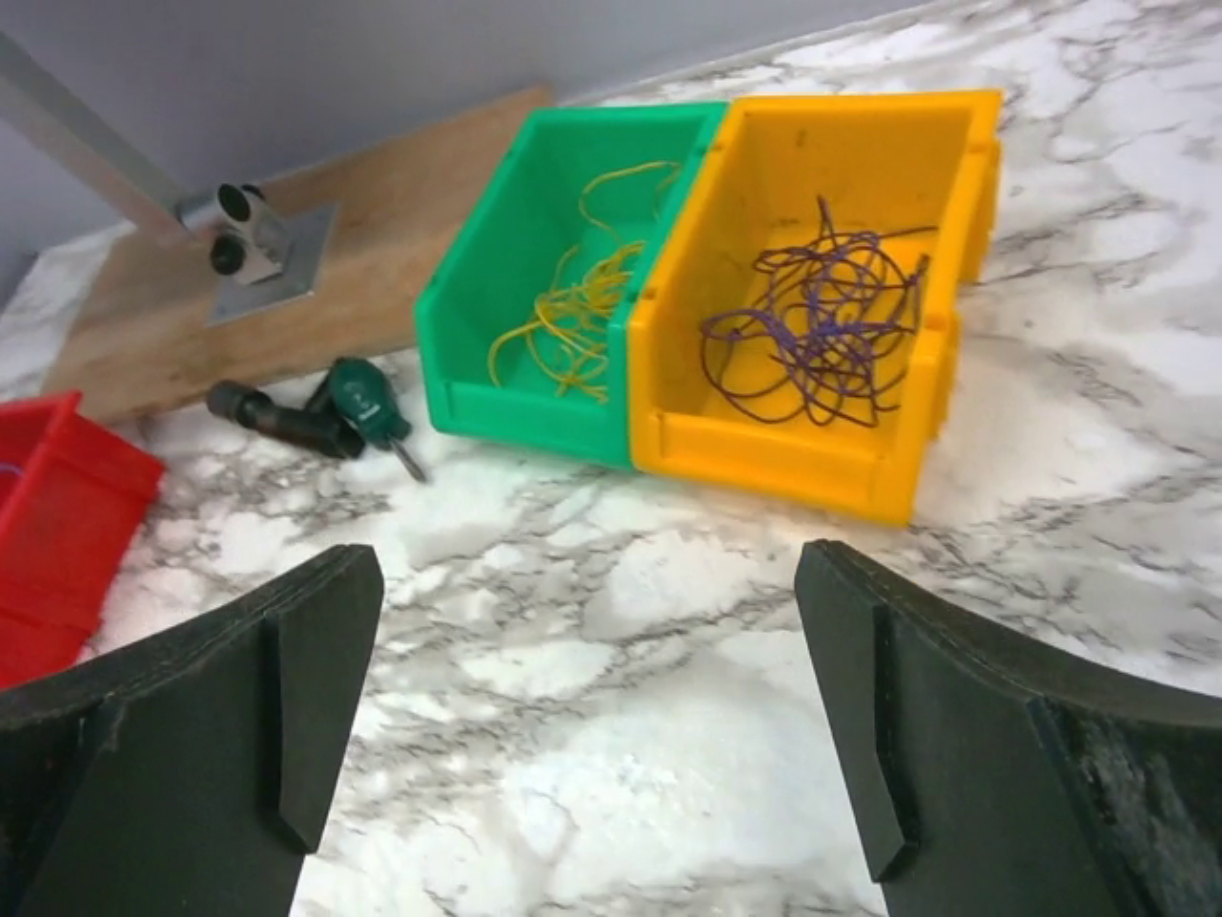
Does the yellow plastic bin @ (x=898, y=163) exceed the width that fits between gripper fingers opened to 30 centimeters?
A. Yes
B. No
-> B.
choose one, left or right: which side of the yellow plastic bin @ (x=898, y=163) is the green plastic bin @ (x=499, y=266) on in the picture?
A. left
B. right
-> A.
